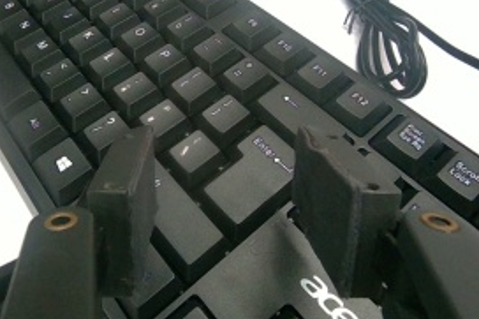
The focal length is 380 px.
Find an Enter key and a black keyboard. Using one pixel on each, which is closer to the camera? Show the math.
Enter key: at (245, 194), depth ~ 12.4 cm
Black keyboard: at (99, 41), depth ~ 16.8 cm
Compare the depths: 12.4 < 16.8
Answer: Enter key
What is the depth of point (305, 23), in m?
0.20
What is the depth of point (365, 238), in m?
0.07
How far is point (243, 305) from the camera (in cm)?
10.9
